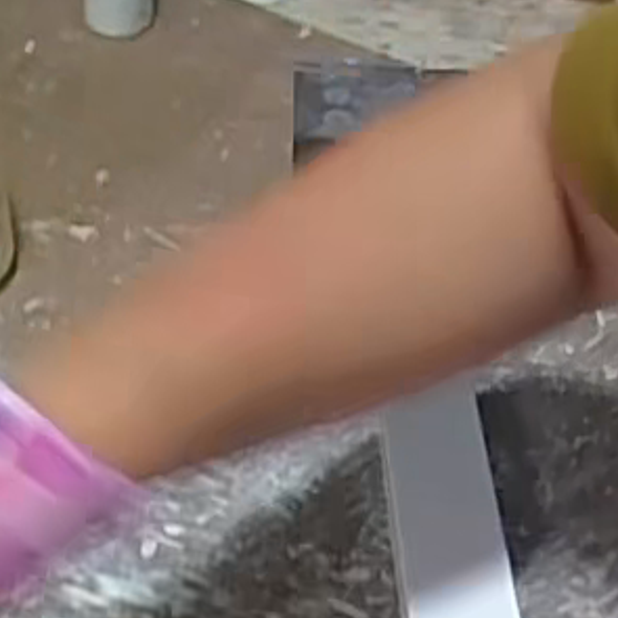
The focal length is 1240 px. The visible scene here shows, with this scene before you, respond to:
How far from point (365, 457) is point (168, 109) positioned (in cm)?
26.3

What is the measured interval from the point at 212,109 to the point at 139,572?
0.294m

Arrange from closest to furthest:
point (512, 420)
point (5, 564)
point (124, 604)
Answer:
1. point (5, 564)
2. point (124, 604)
3. point (512, 420)

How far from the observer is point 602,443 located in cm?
51.6

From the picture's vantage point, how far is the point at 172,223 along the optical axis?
1.993ft

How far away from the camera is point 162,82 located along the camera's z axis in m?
0.679

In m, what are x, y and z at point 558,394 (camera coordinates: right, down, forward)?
(0.108, 0.037, 0.531)

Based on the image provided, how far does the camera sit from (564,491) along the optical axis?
499 millimetres

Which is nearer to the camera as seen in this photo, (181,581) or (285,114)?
(181,581)

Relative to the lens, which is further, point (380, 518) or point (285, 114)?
point (285, 114)

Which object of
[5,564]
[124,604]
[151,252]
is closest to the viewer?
[5,564]

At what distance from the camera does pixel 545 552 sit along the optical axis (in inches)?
18.71

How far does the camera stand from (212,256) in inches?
23.87

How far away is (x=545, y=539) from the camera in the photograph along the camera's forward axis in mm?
479

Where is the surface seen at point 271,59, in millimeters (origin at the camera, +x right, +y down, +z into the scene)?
(-21, -140, 703)

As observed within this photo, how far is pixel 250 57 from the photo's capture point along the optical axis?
705 mm

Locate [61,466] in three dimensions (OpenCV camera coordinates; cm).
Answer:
(-5.5, 3.5, 28.3)

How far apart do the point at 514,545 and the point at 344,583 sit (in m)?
0.069

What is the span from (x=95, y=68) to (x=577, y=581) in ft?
1.310

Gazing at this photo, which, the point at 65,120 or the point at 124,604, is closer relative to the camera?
the point at 124,604

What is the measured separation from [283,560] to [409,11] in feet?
1.391

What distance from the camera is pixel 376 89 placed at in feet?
2.126

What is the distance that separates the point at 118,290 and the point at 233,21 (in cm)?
23.4
